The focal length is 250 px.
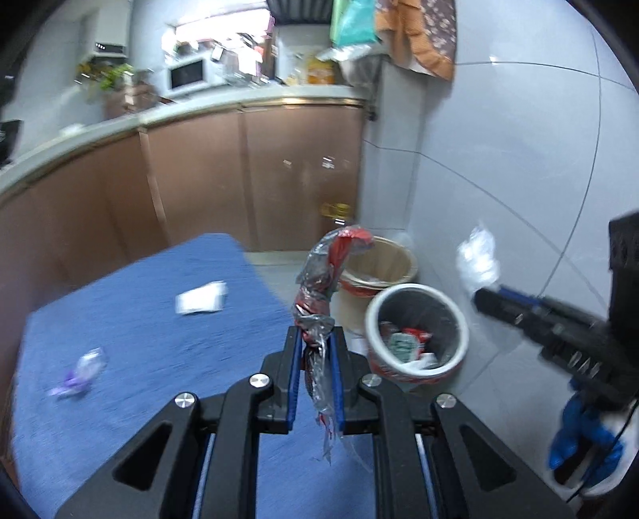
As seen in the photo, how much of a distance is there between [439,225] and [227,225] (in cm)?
83.6

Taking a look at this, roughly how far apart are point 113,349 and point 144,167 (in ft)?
2.771

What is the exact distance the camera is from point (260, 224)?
40.43 inches

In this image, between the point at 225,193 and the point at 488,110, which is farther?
the point at 225,193

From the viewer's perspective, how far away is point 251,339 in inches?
11.78

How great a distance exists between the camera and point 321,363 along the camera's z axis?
0.355ft

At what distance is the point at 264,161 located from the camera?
858 millimetres

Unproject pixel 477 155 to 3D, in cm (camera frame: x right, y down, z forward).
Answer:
(35.4, -24.7, 41.0)

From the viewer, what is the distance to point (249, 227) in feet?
3.379

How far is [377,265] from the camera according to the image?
912 millimetres

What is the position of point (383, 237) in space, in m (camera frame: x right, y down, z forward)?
(0.252, -0.116, 0.891)

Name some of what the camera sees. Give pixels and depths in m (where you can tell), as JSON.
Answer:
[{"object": "white-rimmed trash bin", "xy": [417, 335], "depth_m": 0.604}, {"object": "grey tiled wall", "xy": [499, 159], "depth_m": 0.347}, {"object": "blue-towelled table", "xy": [140, 339], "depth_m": 0.283}, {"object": "purple-and-clear wrapper", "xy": [79, 369]}, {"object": "white tissue", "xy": [202, 299], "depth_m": 0.338}]

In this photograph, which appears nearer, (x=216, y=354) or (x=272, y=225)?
(x=216, y=354)

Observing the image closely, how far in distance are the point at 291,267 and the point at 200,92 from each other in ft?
3.758

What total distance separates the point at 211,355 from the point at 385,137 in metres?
0.732

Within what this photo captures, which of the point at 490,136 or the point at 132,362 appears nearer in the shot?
the point at 132,362

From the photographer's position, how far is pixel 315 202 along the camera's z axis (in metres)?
0.979

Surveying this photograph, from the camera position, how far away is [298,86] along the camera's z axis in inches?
26.92
